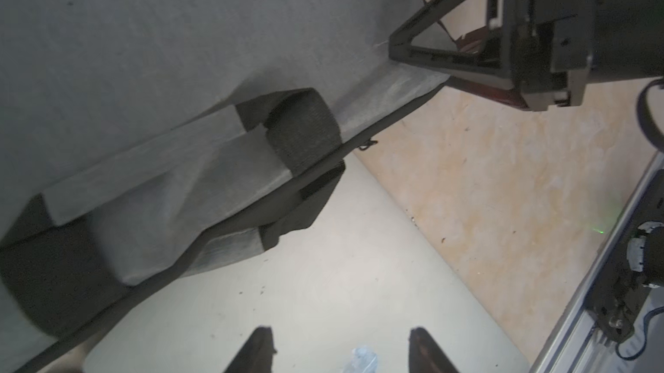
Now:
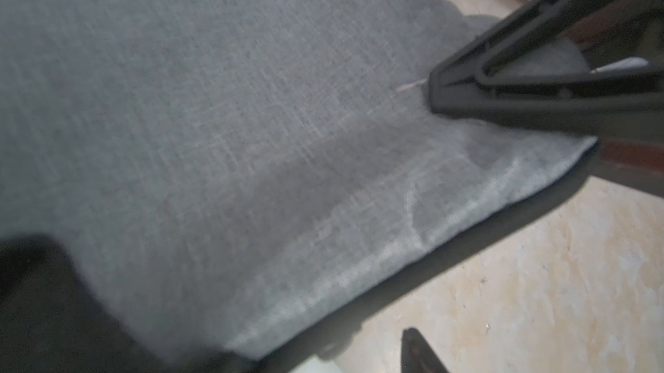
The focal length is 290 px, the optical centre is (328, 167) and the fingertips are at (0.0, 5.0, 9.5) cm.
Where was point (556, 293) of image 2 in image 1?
[521, 143]
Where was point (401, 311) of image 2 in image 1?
[405, 143]
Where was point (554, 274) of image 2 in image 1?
[523, 130]
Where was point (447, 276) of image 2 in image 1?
[441, 123]
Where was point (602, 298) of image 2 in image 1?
[557, 150]
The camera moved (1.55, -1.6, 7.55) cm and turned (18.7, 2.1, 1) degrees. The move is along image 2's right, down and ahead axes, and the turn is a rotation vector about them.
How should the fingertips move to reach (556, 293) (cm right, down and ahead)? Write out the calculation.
Same point in image 1: (521, 143)
Lens distortion: small, but non-square pixels can throw off triangulation
Depth by eye ≈ 20.5 cm
Right of the camera ≈ 16.1 cm
Down from the camera ≈ 8.3 cm
From the fingertips = (right, down, depth) - fingertips = (16.1, 8.3, 20.5) - (0.0, 5.0, 9.5) = (16.1, 3.3, 11.0) cm
Between the fingers? no
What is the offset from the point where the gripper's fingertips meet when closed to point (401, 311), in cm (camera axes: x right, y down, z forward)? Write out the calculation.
Same point in image 1: (405, 143)
Lens distortion: small, but non-square pixels can throw off triangulation
Depth by eye ≈ 16.0 cm
Right of the camera ≈ 4.0 cm
Down from the camera ≈ 7.4 cm
From the fingertips = (right, down, depth) - fingertips = (4.0, 7.4, 16.0) - (0.0, 5.0, 9.5) = (4.0, 2.4, 6.5) cm
Between the fingers? no
